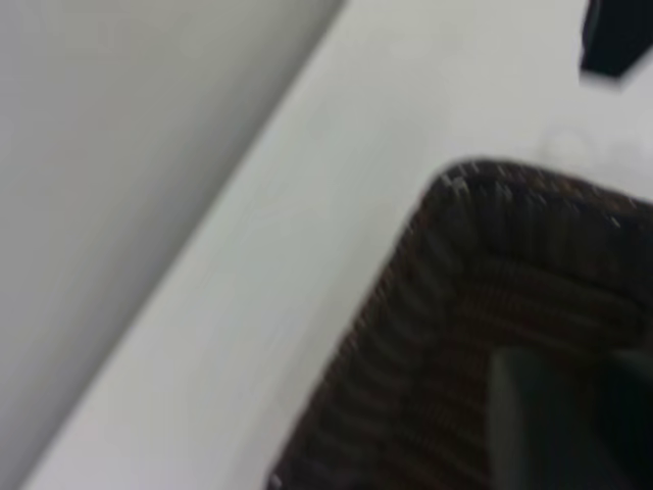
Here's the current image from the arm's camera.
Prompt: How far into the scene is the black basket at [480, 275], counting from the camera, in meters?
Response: Looks like 0.52 meters.

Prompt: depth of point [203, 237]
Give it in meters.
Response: Around 0.67 meters.

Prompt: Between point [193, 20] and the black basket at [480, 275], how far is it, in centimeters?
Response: Around 42 centimeters.

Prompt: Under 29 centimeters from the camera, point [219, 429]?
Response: no

